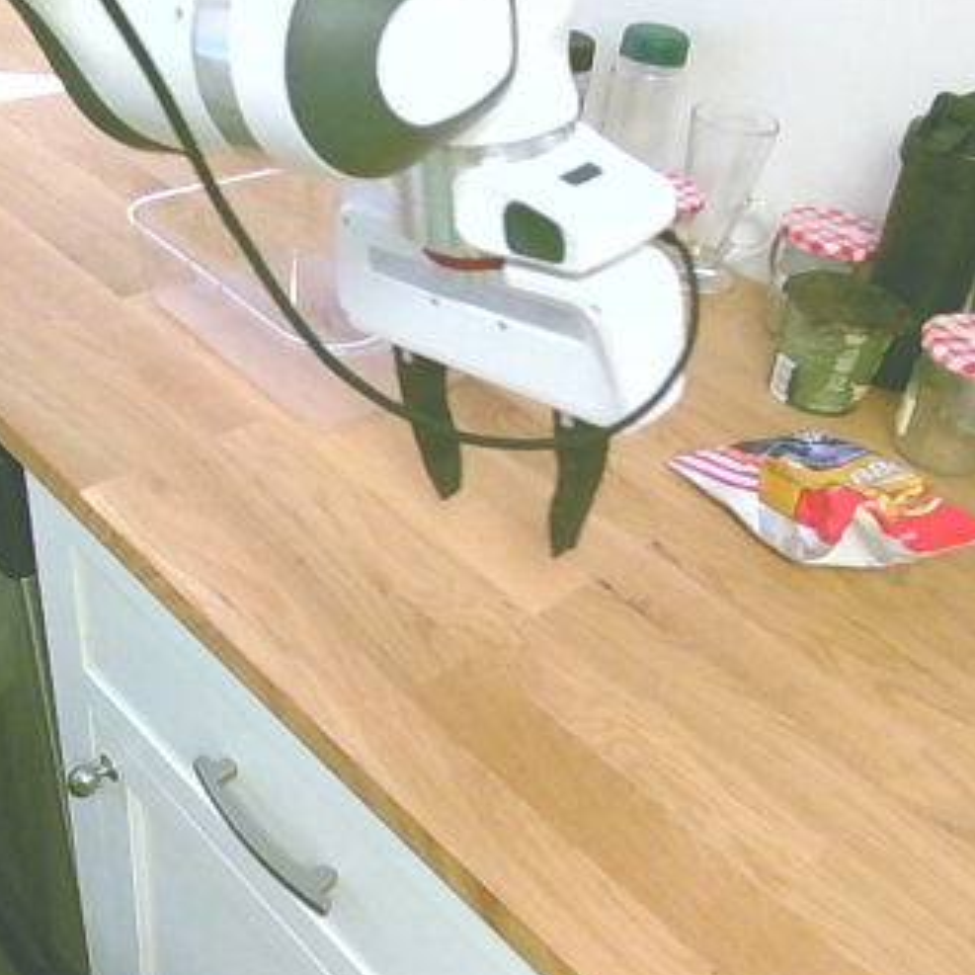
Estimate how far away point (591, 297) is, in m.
0.48
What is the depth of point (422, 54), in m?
0.40
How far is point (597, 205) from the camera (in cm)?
47.5
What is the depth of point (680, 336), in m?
0.51
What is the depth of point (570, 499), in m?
0.58
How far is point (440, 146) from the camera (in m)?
0.43
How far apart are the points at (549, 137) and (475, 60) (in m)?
0.08
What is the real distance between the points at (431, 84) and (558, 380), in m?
0.16
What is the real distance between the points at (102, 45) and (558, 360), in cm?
22.8
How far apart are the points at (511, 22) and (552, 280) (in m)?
0.11
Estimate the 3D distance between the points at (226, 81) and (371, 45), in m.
0.06
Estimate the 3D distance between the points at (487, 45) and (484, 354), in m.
0.17
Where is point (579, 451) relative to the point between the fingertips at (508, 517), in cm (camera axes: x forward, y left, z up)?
-8.1, -2.7, 3.2
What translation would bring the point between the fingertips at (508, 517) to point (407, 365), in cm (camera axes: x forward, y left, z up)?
-1.6, 5.5, 8.1
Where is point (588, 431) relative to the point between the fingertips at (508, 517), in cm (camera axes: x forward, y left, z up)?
-8.6, -3.1, 4.2
